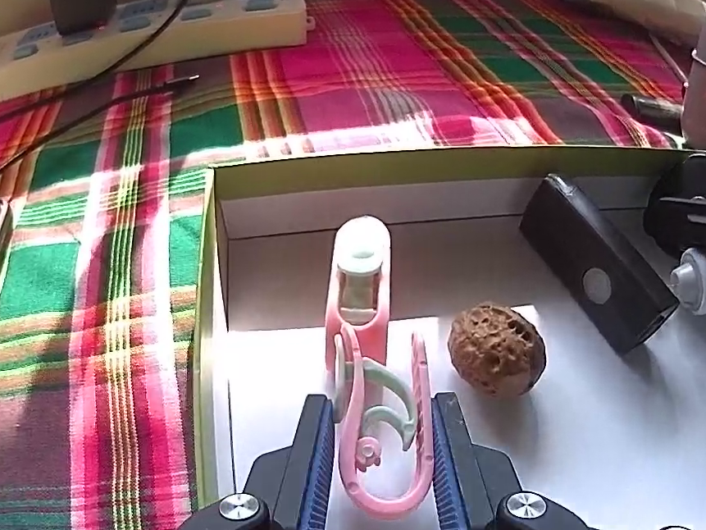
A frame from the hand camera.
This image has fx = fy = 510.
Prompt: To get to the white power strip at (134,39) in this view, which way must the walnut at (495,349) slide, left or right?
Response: Left

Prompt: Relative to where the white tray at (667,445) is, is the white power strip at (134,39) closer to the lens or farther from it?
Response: Farther

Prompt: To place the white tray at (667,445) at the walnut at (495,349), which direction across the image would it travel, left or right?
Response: Left

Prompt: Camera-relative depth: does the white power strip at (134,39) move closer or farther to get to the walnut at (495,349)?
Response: Closer

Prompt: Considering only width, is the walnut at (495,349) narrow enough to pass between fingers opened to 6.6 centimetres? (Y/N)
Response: Y

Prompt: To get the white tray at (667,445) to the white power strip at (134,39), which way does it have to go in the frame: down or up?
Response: Up

